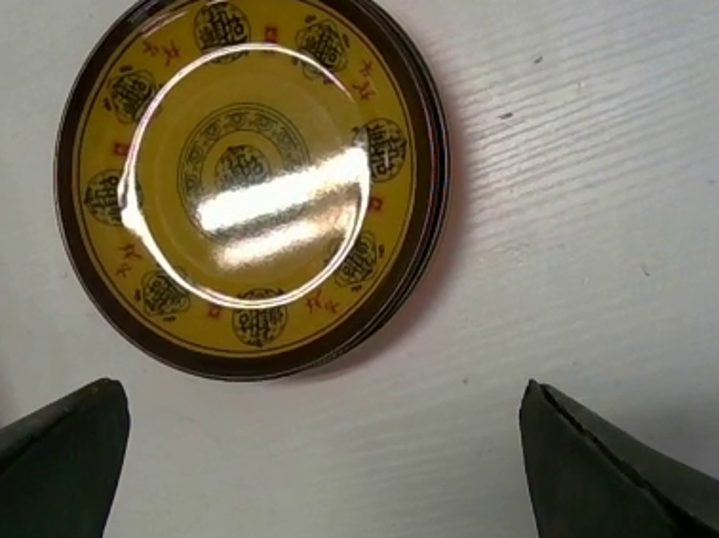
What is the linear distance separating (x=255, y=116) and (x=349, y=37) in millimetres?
47

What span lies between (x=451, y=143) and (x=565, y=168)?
0.042 metres

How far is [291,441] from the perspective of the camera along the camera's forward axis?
0.986 feet

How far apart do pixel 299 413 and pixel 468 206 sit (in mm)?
106

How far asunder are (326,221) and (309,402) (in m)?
0.074

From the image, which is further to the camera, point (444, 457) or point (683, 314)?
point (444, 457)

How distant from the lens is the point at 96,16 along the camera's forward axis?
12.86 inches

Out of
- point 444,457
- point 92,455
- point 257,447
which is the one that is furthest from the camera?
point 257,447

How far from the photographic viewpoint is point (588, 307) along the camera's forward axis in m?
0.266

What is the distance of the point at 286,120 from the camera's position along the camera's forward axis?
28.5 cm

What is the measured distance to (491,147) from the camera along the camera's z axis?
276 mm

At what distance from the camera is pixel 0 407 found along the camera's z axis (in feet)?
1.131

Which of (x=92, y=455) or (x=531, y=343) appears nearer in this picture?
(x=92, y=455)

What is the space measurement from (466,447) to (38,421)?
193mm

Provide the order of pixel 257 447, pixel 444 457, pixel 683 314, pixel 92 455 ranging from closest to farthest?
pixel 92 455 < pixel 683 314 < pixel 444 457 < pixel 257 447

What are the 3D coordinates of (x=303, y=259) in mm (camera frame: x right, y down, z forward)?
(-21, -3, 283)

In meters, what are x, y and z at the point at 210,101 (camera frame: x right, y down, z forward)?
(-0.058, -0.065, 0.293)

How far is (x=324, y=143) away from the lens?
280 mm

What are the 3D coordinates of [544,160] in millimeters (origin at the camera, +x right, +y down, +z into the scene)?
(66, -39, 271)

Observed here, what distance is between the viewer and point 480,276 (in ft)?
0.910

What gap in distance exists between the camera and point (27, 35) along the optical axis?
1.107ft

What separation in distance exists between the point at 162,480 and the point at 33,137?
0.164 metres
